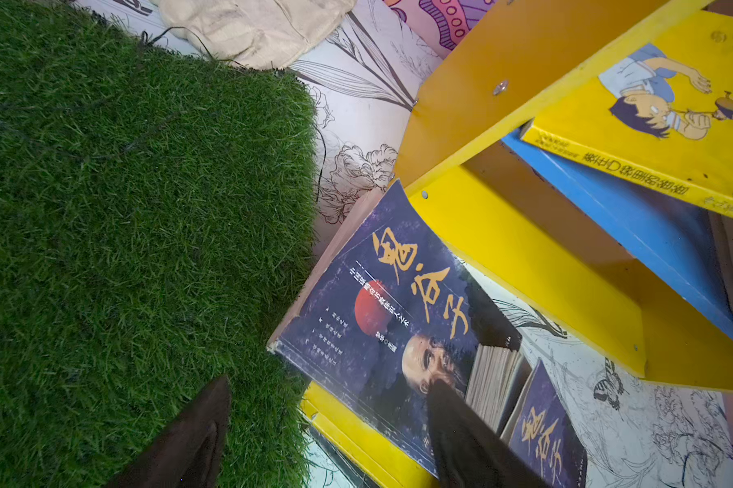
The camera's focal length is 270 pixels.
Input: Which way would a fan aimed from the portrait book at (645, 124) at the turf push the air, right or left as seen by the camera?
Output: Left.
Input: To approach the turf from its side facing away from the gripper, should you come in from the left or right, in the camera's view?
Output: Left.
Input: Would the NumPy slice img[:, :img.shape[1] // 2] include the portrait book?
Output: No.
